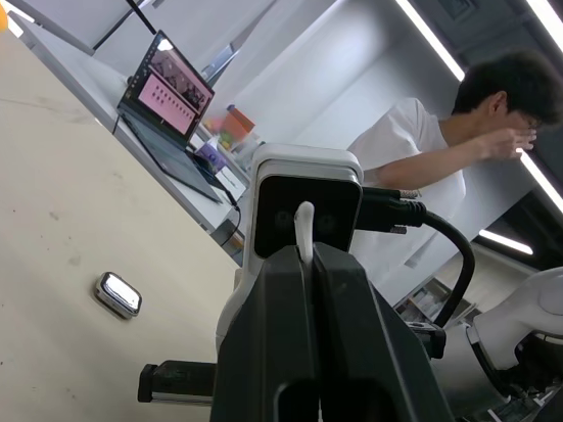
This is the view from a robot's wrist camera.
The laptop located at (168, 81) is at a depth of 46 in.
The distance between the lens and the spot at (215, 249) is 30 in.
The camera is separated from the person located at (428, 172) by 36 in.
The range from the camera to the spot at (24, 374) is 8 in.
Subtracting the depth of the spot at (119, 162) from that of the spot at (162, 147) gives 21 in.
